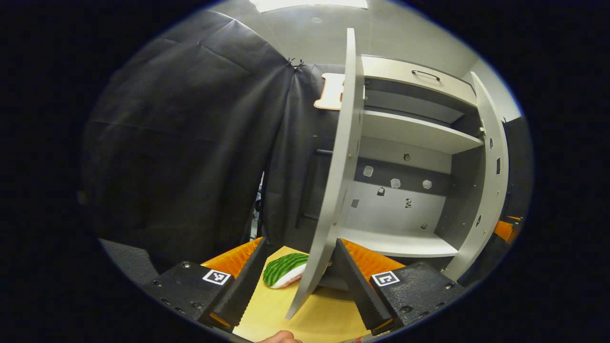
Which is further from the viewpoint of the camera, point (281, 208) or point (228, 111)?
point (281, 208)

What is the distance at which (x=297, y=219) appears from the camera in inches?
32.79

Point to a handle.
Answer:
(426, 74)

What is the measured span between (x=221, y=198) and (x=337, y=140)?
592mm

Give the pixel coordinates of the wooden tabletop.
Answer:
[329,314]

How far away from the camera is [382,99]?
1.721ft

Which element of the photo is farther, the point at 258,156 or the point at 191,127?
the point at 258,156

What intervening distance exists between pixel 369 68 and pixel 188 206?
846 millimetres

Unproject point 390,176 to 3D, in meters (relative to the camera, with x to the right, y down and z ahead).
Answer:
(0.368, 0.012, 0.585)

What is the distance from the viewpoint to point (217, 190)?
1.754 feet

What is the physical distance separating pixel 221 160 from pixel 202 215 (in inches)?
10.17

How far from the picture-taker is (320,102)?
2.653 feet

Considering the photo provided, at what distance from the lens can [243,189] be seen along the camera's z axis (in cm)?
70.0

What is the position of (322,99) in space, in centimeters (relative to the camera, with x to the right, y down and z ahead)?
(10.2, -50.7, 80.6)

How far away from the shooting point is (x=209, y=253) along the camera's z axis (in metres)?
0.509

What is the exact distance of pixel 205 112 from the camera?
40.9 centimetres

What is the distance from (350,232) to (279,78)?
98.8 cm

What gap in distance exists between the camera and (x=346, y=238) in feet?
1.382

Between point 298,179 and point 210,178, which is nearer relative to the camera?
point 210,178
